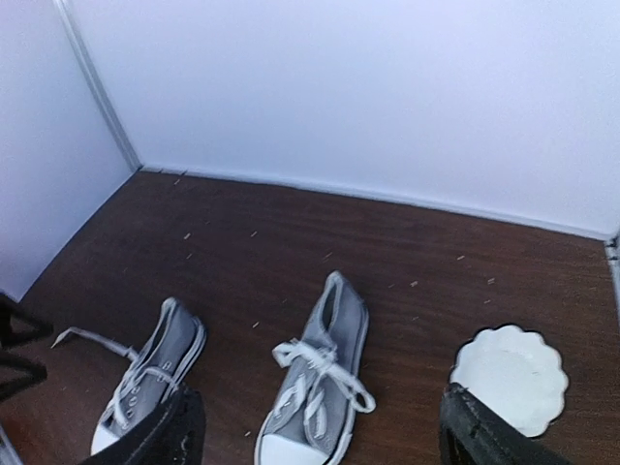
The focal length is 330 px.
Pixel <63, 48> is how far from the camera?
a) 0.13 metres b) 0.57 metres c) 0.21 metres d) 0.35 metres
b
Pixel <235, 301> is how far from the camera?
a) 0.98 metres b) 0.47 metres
b
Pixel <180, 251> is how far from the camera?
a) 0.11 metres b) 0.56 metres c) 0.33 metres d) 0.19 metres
b
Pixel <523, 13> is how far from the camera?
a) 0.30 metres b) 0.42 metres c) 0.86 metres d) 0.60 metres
a
